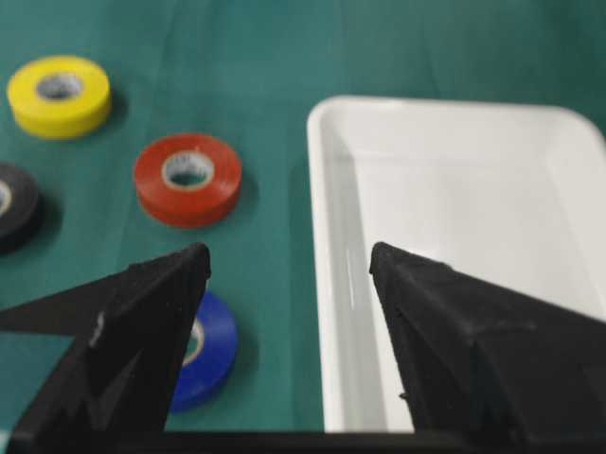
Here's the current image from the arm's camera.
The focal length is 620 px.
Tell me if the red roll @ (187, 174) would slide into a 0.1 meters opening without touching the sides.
Yes
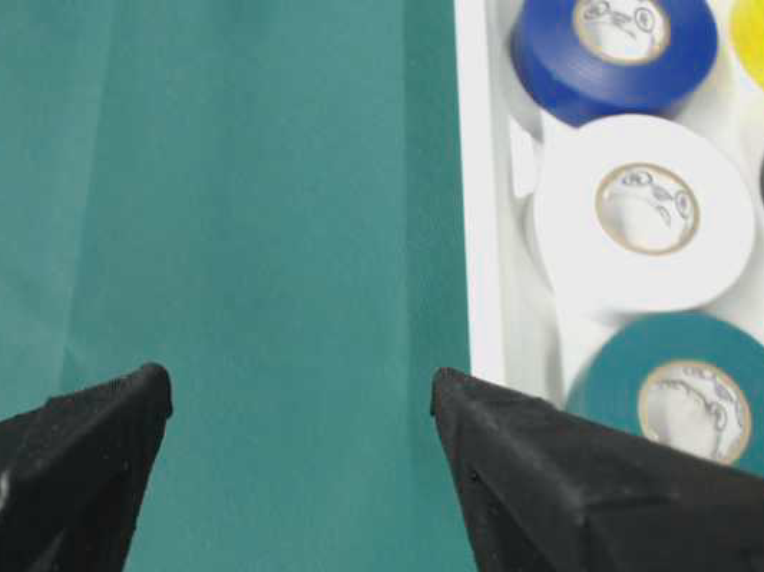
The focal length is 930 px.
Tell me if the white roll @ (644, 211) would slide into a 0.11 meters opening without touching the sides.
Yes
